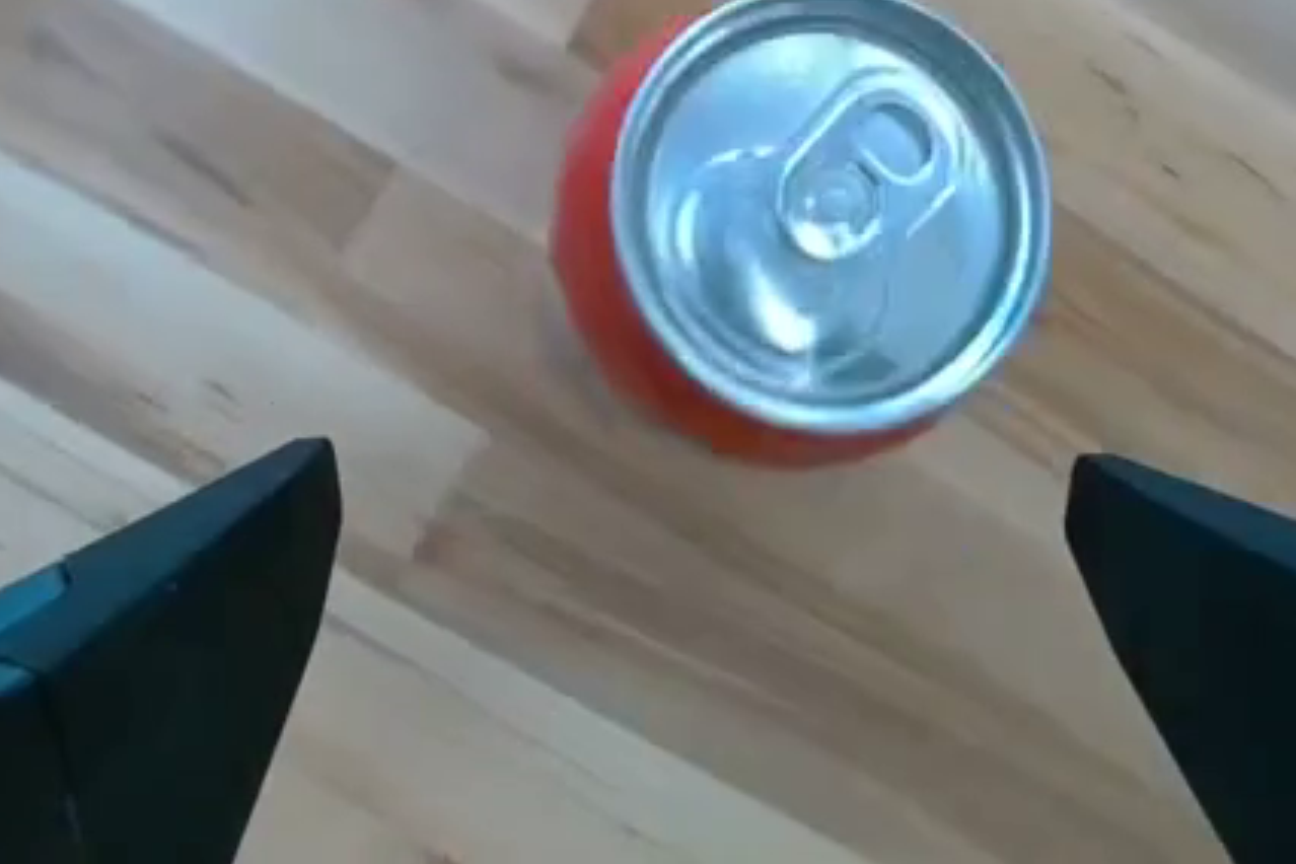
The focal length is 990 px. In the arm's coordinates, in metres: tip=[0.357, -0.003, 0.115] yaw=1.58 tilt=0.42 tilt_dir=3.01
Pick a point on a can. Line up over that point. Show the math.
Can: at (801, 232)
Spot straight below the gripper: (642, 432)
Error right in the picture: about 0.010 m
Error up in the picture: about 0.030 m
Picture right, in the arm's axes = (cos(yaw), sin(yaw)) = (cos(1.58), sin(1.58)) = (-0.009, 1.000)
Picture up, in the arm's axes = (-sin(yaw), cos(yaw)) = (-1.000, -0.009)
Move = error right * picture right + error up * picture up = 0.010 * (-0.009, 1.000) + 0.030 * (-1.000, -0.009) = (-0.030, 0.010) m
Target = tip + move = (0.357, -0.003) + (-0.030, 0.010) = (0.327, 0.007) m
Length of the move = sqrt((-0.030)^2 + 0.010^2) = 0.032 m
Lined up to begin with (within 0.02 m)? 0.032 >= 0.02, so no
